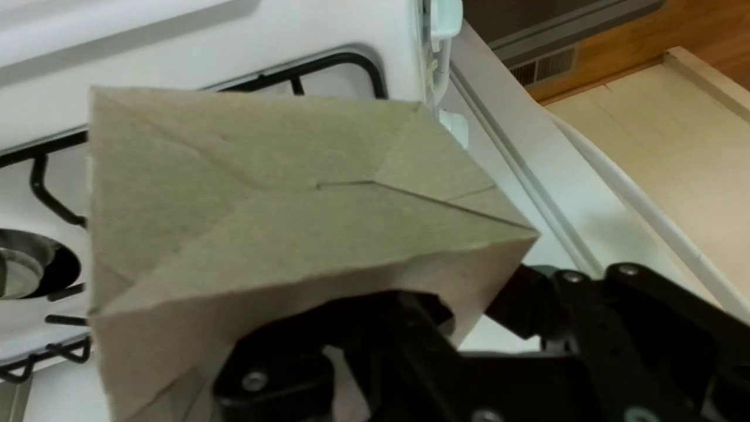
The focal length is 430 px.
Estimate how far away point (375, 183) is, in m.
0.131
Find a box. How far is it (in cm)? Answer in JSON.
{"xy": [282, 204], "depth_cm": 11.5}
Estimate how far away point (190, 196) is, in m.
0.110
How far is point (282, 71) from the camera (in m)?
0.281
